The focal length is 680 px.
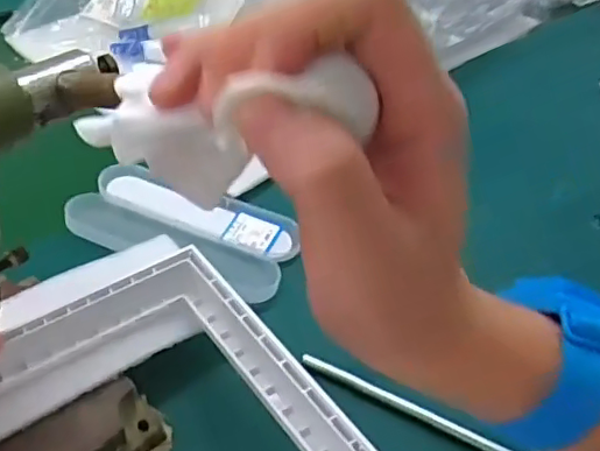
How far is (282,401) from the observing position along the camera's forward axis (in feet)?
1.236

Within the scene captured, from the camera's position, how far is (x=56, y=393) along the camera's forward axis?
1.210ft

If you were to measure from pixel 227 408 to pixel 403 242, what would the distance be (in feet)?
0.986

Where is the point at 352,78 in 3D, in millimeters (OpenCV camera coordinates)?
(13, -40, 187)

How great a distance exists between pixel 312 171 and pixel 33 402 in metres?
0.268

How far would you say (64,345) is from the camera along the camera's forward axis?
380 millimetres

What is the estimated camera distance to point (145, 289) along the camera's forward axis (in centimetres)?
40.6

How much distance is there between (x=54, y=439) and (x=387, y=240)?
26.3 centimetres

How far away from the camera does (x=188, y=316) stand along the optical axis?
0.415 meters

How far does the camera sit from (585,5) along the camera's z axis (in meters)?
0.868

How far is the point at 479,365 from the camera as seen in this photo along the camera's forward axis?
22.9cm

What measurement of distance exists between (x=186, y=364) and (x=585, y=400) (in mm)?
299

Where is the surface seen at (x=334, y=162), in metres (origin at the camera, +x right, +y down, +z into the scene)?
(0.008, -0.016, 0.171)

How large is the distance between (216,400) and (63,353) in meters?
0.119

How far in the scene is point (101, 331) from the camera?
15.41 inches

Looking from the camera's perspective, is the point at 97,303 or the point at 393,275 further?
the point at 97,303

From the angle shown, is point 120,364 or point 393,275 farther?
point 120,364

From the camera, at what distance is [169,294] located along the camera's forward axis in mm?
414

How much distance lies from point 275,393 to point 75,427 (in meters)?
0.114

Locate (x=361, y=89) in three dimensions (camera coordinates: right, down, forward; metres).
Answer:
(0.016, -0.037, 0.188)
